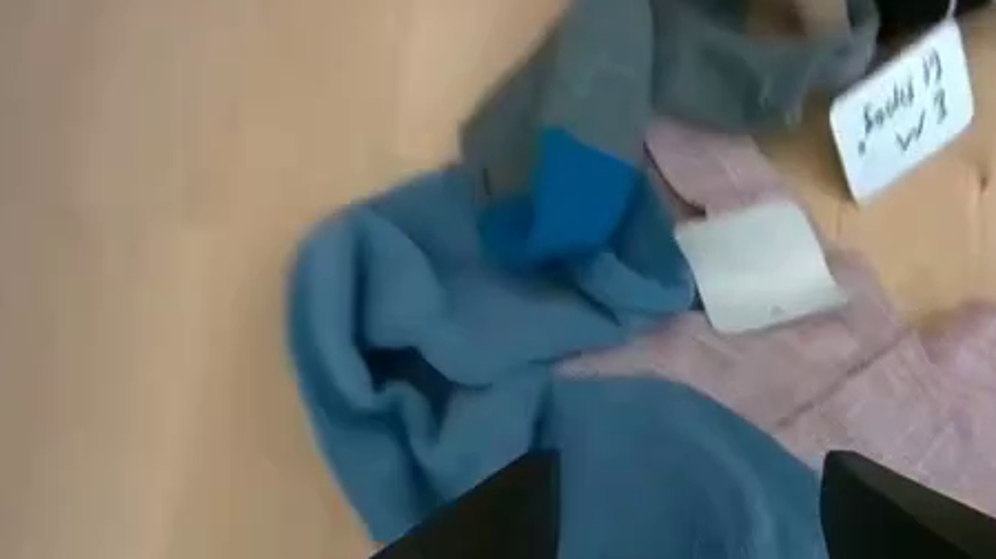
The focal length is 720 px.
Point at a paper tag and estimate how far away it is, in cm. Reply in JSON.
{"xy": [901, 112], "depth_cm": 22.1}
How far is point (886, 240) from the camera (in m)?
0.232
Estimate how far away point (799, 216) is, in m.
0.211
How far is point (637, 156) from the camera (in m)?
0.200
